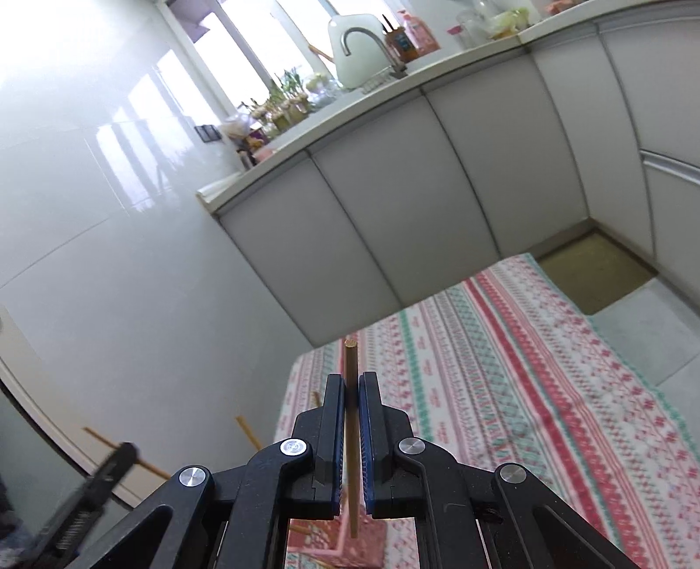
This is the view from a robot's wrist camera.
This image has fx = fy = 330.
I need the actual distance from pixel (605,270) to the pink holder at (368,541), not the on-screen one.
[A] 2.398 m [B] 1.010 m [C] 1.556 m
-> [B]
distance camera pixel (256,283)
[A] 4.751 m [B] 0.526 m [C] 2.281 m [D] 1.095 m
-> [D]
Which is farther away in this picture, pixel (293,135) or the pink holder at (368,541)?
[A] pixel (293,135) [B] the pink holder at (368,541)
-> [A]
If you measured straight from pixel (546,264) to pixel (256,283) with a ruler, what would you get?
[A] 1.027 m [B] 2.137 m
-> [A]
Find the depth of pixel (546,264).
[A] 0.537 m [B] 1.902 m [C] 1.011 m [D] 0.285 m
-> [C]
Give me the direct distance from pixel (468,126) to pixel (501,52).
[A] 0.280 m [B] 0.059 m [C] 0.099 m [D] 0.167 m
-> [A]
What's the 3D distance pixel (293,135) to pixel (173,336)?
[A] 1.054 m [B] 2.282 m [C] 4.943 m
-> [A]
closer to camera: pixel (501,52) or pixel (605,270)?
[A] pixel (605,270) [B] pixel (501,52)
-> [B]
